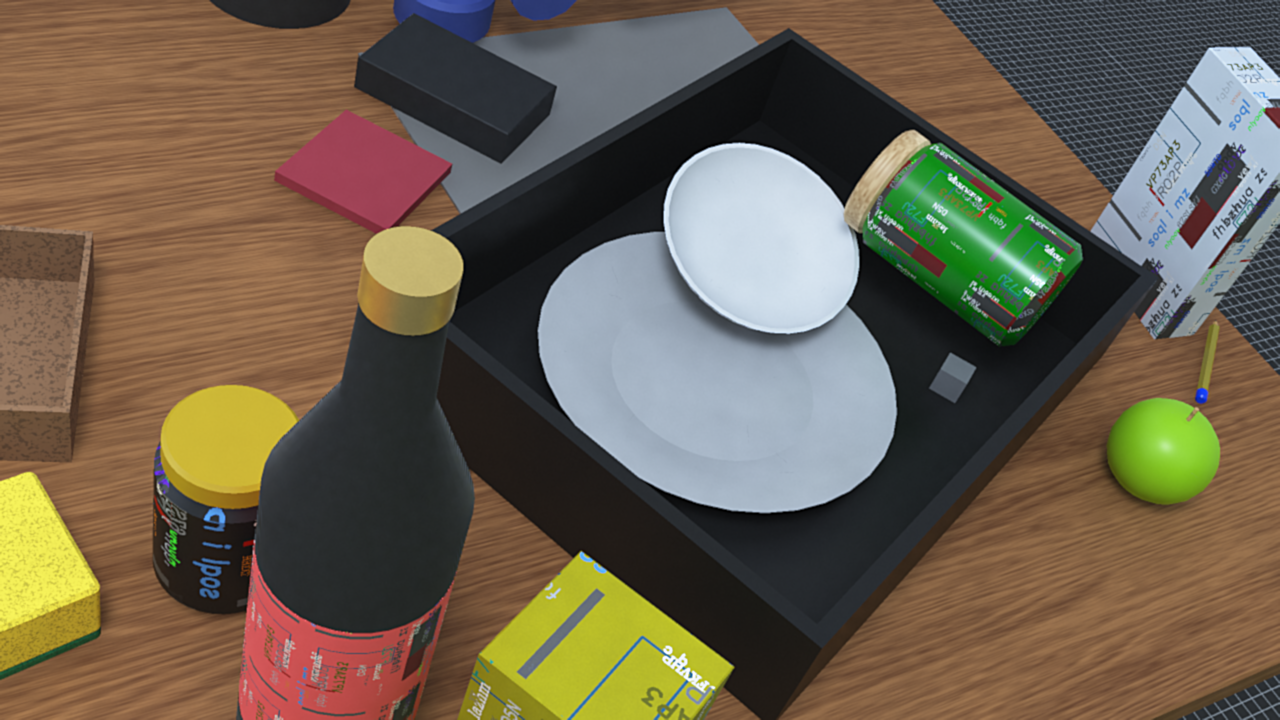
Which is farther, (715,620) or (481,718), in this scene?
(715,620)

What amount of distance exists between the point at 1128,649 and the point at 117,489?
545 mm

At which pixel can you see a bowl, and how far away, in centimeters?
(760,238), 90.9 centimeters

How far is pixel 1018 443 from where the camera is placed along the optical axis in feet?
2.770

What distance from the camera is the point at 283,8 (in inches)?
38.27

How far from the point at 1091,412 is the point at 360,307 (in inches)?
24.30

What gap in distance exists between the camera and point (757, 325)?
0.852m

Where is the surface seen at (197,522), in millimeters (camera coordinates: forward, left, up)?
(621, 190, -70)

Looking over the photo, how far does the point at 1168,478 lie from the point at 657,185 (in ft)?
1.216

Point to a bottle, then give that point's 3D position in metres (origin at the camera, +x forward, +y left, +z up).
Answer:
(363, 510), at (0.482, 0.092, -0.050)

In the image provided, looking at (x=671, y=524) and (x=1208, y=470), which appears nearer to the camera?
(x=671, y=524)

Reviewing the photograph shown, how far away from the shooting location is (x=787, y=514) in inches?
31.49

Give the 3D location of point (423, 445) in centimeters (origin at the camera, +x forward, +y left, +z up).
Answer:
(48.1, 7.2, -2.8)

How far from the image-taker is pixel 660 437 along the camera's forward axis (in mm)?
809

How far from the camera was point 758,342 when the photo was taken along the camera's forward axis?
0.881m

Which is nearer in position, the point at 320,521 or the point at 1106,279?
the point at 320,521

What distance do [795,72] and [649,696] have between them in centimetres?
56.0

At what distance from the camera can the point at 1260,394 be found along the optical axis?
98.5cm

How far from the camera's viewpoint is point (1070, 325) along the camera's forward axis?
37.80 inches
